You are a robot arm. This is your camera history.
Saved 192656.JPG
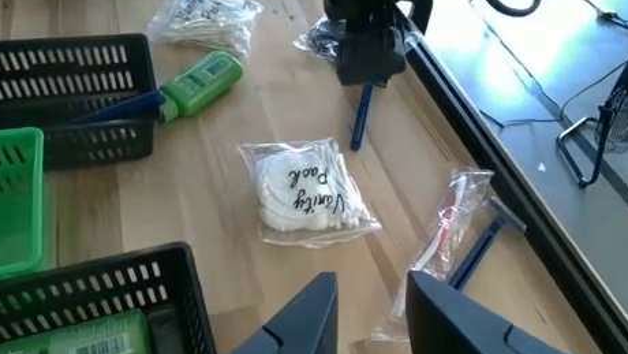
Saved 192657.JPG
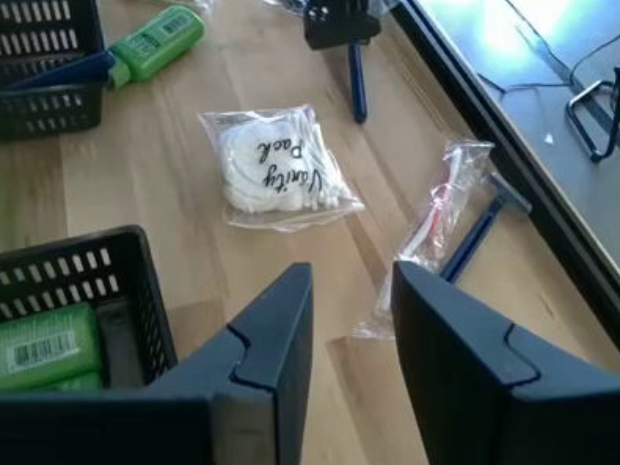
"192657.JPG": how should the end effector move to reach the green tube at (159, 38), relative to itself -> Shift 13.4 cm left, 2.7 cm up and 32.6 cm forward.
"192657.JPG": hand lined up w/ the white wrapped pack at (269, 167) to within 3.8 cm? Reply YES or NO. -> NO.
